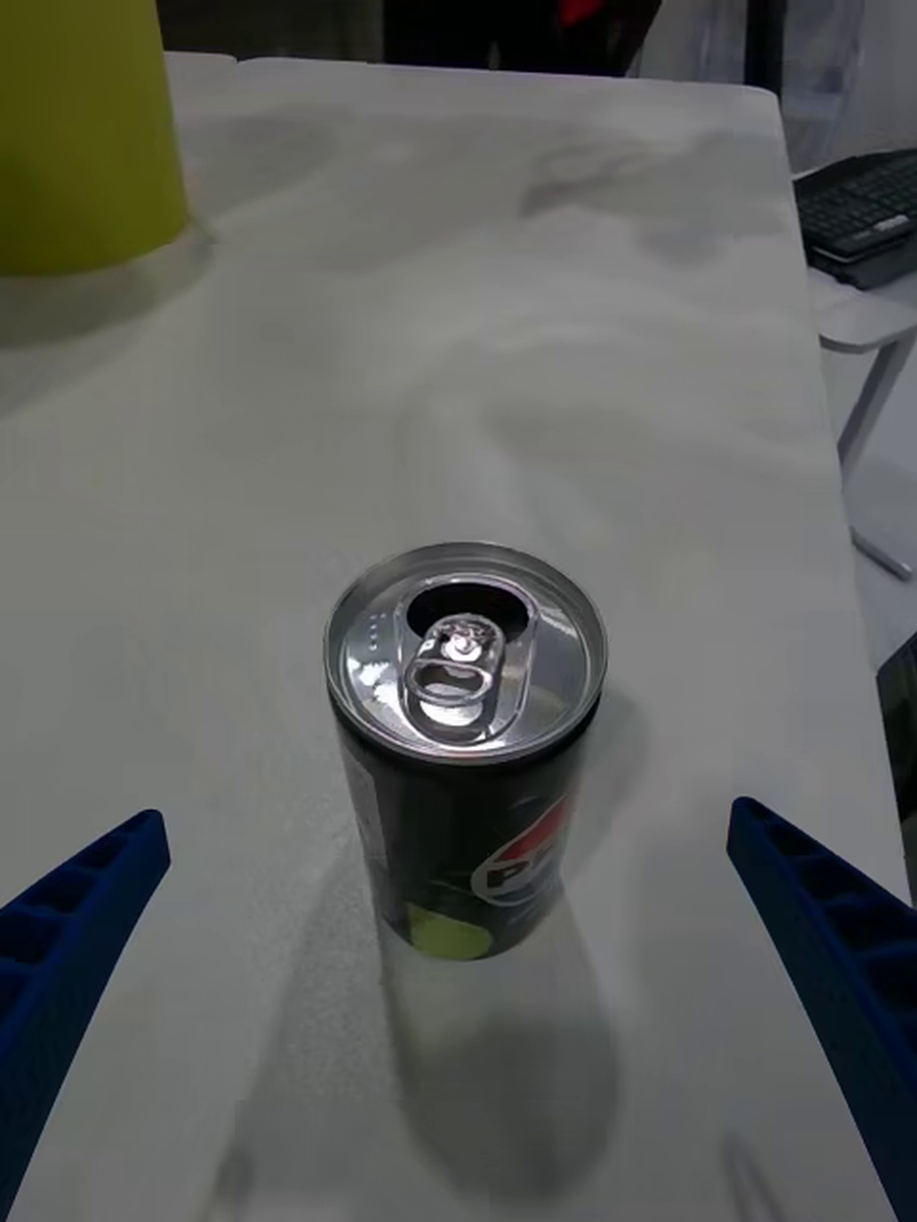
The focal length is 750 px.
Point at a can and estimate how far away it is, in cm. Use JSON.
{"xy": [463, 715], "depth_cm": 13.0}
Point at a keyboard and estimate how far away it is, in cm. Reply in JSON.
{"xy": [868, 222], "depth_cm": 91.1}
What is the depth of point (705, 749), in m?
0.24
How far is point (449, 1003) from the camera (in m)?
0.19
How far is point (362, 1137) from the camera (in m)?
0.17
